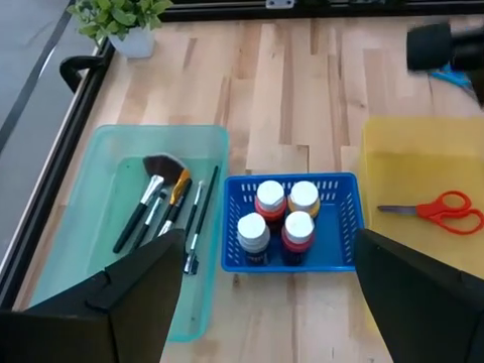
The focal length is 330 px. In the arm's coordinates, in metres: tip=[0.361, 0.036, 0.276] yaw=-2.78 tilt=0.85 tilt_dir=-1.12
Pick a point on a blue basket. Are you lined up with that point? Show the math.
Blue basket: at (340, 218)
Where the gripper would land, going straight down: (279, 326)
Offset right in the picture ≈ 0.084 m
Offset up in the picture ≈ 0.124 m
Picture right, in the arm's axes = (cos(yaw), sin(yaw)) = (cos(-2.78), sin(-2.78)) = (-0.935, -0.354)
Picture up, in the arm's axes = (-sin(yaw), cos(yaw)) = (0.354, -0.935)
Move = offset right * picture right + offset up * picture up = 0.084 * (-0.935, -0.354) + 0.124 * (0.354, -0.935) = (-0.035, -0.146) m
Goal = tip + move = (0.361, 0.036) + (-0.035, -0.146) = (0.326, -0.110) m
Length of the move = sqrt((-0.035)^2 + (-0.146)^2) = 0.150 m
Lined up (within 0.02 m)? 0.150 >= 0.02, so no
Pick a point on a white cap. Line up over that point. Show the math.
White cap: at (299, 223)
Where the gripper would land, going straight down: (279, 326)
Offset right in the picture ≈ 0.025 m
Offset up in the picture ≈ 0.081 m
Picture right, in the arm's axes = (cos(yaw), sin(yaw)) = (cos(-2.78), sin(-2.78)) = (-0.935, -0.354)
Picture up, in the arm's axes = (-sin(yaw), cos(yaw)) = (0.354, -0.935)
Move = offset right * picture right + offset up * picture up = 0.025 * (-0.935, -0.354) + 0.081 * (0.354, -0.935) = (0.005, -0.085) m
Goal = tip + move = (0.361, 0.036) + (0.005, -0.085) = (0.366, -0.049) m
Length of the move = sqrt(0.005^2 + (-0.085)^2) = 0.085 m
Lined up before the move (within 0.02 m)? 0.085 >= 0.02, so no
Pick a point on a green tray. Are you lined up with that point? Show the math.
Green tray: at (111, 183)
Where the gripper would land, going straight down: (279, 326)
Offset right in the picture ≈ -0.231 m
Offset up in the picture ≈ 0.195 m
Picture right, in the arm's axes = (cos(yaw), sin(yaw)) = (cos(-2.78), sin(-2.78)) = (-0.935, -0.354)
Picture up, in the arm's axes = (-sin(yaw), cos(yaw)) = (0.354, -0.935)
Move = offset right * picture right + offset up * picture up = -0.231 * (-0.935, -0.354) + 0.195 * (0.354, -0.935) = (0.285, -0.101) m
Goal = tip + move = (0.361, 0.036) + (0.285, -0.101) = (0.646, -0.065) m
Length of the move = sqrt(0.285^2 + (-0.101)^2) = 0.302 m
Lined up (within 0.02 m)? 0.302 >= 0.02, so no
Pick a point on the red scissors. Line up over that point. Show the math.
Red scissors: at (436, 211)
Where the gripper would land, going straight down: (279, 326)
Offset right in the picture ≈ 0.198 m
Offset up in the picture ≈ 0.125 m
Picture right, in the arm's axes = (cos(yaw), sin(yaw)) = (cos(-2.78), sin(-2.78)) = (-0.935, -0.354)
Picture up, in the arm's axes = (-sin(yaw), cos(yaw)) = (0.354, -0.935)
Move = offset right * picture right + offset up * picture up = 0.198 * (-0.935, -0.354) + 0.125 * (0.354, -0.935) = (-0.141, -0.187) m
Goal = tip + move = (0.361, 0.036) + (-0.141, -0.187) = (0.220, -0.151) m
Length of the move = sqrt((-0.141)^2 + (-0.187)^2) = 0.234 m
Lined up before the move (within 0.02 m)? 0.234 >= 0.02, so no
